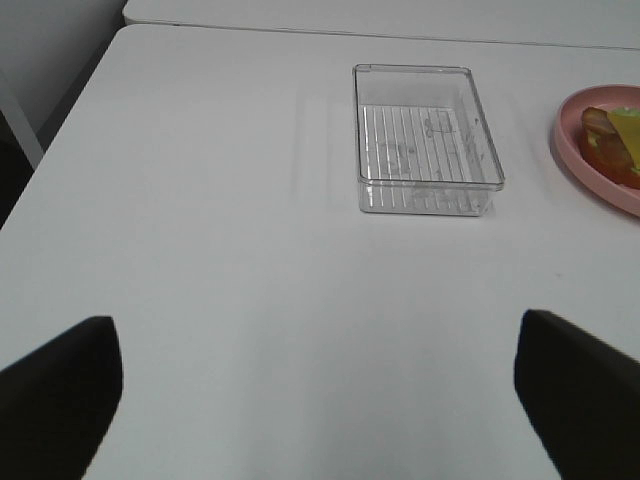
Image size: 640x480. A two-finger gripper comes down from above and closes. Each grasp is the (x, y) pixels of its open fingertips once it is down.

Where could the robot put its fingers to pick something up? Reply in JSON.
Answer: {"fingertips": [[450, 143], [501, 149]]}

